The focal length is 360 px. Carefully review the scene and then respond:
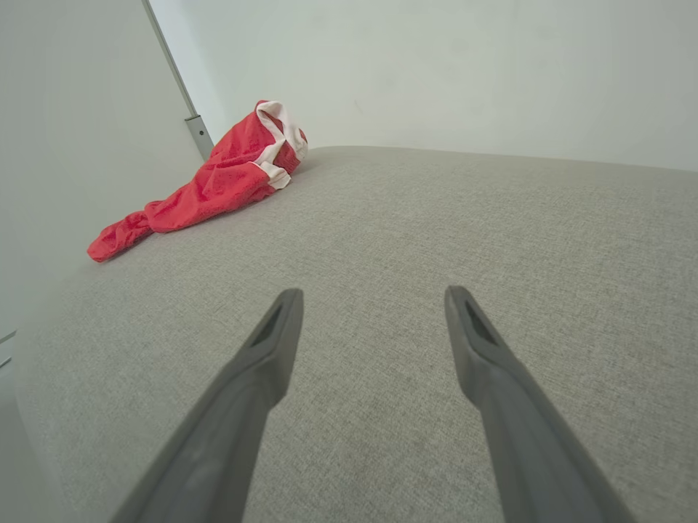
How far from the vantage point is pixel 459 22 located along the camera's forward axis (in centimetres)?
52.8

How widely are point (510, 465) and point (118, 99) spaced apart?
1.180m

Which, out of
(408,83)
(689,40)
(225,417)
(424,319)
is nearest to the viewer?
(225,417)

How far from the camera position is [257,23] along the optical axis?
2.703 ft

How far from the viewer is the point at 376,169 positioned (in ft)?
1.362

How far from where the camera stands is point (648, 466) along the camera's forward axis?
0.346ft

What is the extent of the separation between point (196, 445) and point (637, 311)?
19.0 cm

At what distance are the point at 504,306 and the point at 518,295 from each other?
0.44 inches

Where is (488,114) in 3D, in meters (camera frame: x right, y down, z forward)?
(0.222, -0.235, 0.561)

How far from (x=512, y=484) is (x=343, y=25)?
772mm

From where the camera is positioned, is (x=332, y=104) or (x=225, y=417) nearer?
(x=225, y=417)

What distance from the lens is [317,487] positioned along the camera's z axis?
5.66 inches

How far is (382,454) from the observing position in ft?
0.472

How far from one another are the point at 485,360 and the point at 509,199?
23.2 centimetres

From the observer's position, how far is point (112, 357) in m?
0.274

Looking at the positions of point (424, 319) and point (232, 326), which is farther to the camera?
point (232, 326)

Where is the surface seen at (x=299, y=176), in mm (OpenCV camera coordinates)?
(-60, -106, 465)

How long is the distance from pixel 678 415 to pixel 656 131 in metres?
0.457

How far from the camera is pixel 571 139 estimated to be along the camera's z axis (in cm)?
48.9

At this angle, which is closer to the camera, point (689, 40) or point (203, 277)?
point (203, 277)

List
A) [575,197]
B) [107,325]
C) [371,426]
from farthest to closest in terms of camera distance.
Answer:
[107,325] > [575,197] > [371,426]

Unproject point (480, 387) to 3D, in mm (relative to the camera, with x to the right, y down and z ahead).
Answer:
(30, 29, 77)

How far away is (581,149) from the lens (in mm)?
486
